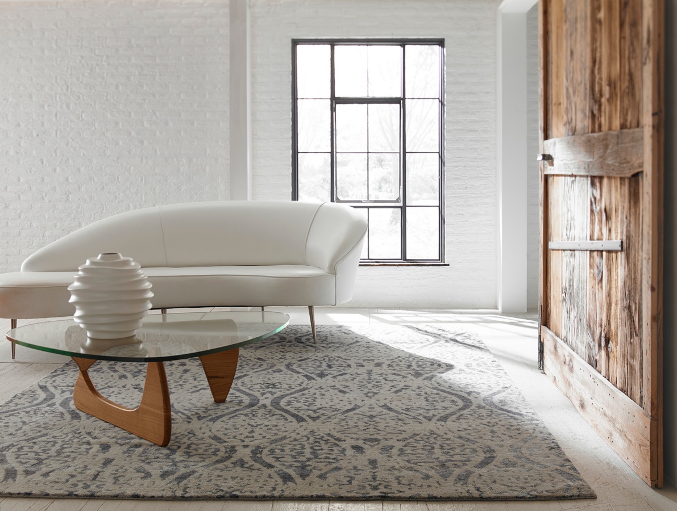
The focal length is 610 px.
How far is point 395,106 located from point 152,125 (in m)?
2.17

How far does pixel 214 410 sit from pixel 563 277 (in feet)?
5.49

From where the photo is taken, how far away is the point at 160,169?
536 centimetres

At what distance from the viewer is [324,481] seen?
1812mm

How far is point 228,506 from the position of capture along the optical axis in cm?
170

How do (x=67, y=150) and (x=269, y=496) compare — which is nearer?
(x=269, y=496)

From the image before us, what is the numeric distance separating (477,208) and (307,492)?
397 cm

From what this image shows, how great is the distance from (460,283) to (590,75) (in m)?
3.12

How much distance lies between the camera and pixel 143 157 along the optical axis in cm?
535

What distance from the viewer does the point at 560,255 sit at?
2867mm

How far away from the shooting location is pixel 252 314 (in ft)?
8.99

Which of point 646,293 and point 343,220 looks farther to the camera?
point 343,220

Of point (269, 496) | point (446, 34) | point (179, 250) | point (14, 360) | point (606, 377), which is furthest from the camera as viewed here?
point (446, 34)

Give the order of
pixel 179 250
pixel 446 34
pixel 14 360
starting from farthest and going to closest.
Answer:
pixel 446 34 > pixel 179 250 > pixel 14 360

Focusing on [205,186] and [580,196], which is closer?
[580,196]

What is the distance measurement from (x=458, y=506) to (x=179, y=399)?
4.55ft

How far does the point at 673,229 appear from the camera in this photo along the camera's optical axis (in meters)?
1.84

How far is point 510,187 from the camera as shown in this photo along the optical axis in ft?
16.5

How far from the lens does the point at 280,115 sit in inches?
211

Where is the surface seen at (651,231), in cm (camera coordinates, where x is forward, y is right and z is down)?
(180, 93, -7)

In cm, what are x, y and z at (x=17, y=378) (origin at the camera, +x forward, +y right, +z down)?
(300, -159, 61)

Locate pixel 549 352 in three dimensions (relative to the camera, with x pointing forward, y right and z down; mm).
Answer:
(2998, 1046, 482)

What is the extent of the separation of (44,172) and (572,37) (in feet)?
14.9
